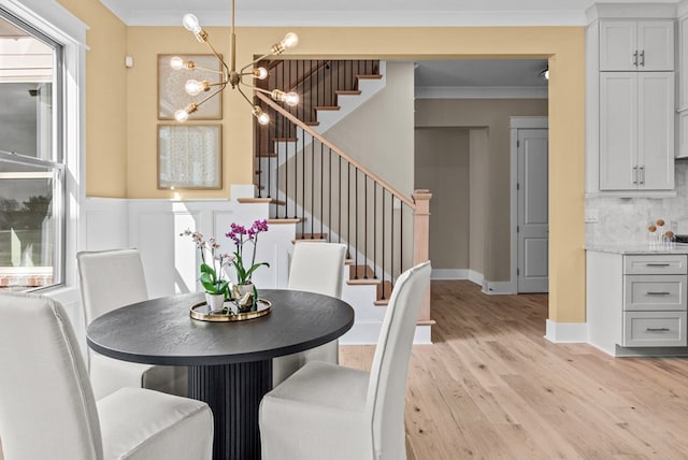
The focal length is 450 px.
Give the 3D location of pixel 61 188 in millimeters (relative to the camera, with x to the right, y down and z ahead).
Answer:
(-1996, -293, 3184)

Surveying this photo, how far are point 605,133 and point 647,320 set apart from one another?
161cm

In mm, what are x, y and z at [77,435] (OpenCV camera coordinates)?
(-692, 535, 1170)

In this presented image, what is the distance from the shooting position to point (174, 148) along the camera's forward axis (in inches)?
158

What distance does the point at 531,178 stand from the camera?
666cm

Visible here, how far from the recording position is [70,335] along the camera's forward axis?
3.79 ft

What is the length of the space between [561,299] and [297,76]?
389 centimetres

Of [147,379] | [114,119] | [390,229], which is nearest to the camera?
[147,379]

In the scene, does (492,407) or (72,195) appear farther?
(72,195)

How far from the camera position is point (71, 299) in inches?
125

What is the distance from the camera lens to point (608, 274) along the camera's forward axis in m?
3.79

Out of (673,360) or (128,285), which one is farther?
(673,360)

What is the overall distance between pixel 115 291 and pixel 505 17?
3.83 metres

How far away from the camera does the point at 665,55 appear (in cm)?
392

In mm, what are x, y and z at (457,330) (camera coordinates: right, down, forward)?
(1145, 1015, 4543)

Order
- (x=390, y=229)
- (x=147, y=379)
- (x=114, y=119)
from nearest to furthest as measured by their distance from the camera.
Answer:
(x=147, y=379) → (x=114, y=119) → (x=390, y=229)

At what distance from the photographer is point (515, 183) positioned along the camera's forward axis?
6.66m

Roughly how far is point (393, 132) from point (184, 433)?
4484mm

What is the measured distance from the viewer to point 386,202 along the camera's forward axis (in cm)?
548

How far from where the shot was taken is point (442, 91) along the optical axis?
6574mm

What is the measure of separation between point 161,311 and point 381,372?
1.09 metres

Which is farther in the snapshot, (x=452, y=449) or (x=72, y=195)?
(x=72, y=195)

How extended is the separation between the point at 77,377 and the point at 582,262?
13.4ft
